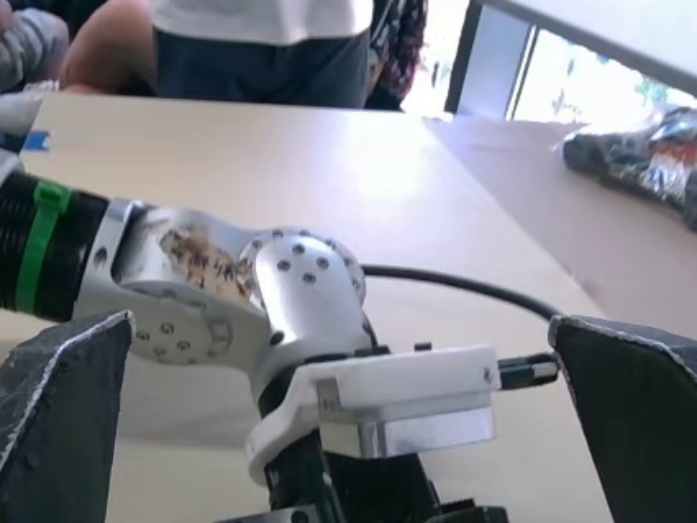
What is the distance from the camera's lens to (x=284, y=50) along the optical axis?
37.98 inches

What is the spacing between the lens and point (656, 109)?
65.7cm

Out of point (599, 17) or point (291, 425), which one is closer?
point (291, 425)

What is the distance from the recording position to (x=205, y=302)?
243mm

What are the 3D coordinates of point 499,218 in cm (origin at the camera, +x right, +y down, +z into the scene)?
(12.2, -3.4, 53.2)

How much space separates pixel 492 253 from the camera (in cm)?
47.7

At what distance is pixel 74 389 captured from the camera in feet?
0.248

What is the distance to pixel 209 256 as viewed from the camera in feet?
0.819

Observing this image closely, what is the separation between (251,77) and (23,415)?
95.1cm

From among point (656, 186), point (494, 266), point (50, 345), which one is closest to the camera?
point (50, 345)

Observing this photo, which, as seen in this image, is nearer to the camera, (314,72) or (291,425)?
(291,425)

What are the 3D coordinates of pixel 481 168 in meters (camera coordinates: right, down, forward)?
(0.126, -0.088, 0.627)

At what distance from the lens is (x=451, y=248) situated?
473 mm

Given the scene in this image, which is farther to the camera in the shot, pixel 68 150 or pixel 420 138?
pixel 420 138

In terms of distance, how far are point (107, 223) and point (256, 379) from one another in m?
0.083

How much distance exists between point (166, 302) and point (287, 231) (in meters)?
0.058

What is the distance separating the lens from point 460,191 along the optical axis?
0.569 metres

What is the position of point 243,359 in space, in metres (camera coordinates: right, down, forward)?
(-0.041, 0.039, 0.253)

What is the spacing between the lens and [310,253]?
0.259 m

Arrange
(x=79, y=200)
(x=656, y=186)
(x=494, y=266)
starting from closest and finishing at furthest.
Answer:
(x=79, y=200), (x=494, y=266), (x=656, y=186)

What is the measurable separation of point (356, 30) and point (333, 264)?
31.14 inches

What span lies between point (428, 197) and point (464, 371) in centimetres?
38.7
